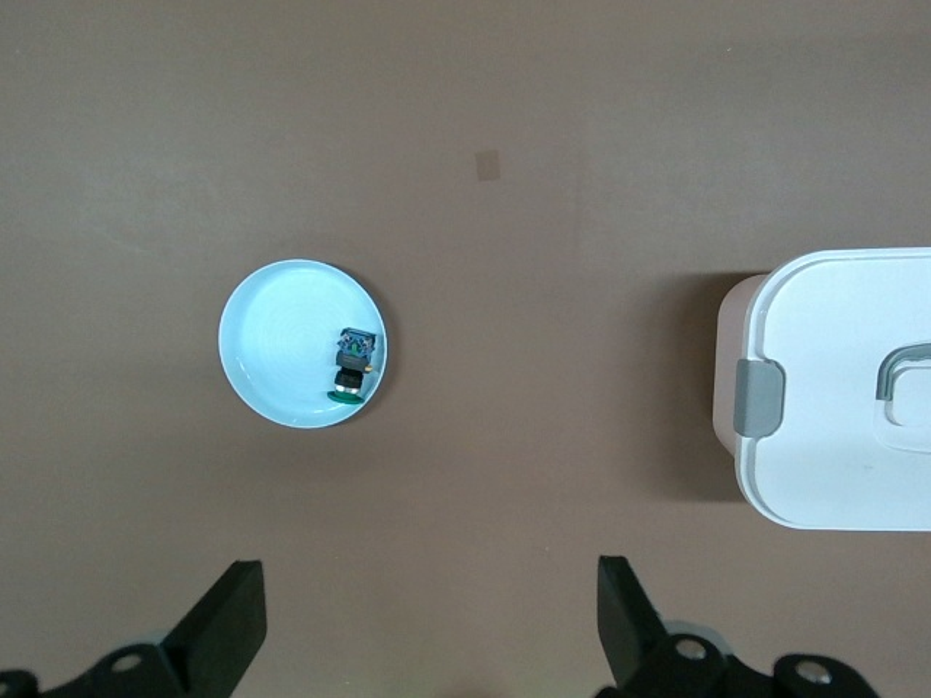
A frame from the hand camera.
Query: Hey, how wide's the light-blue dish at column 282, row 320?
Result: 18.2 cm.
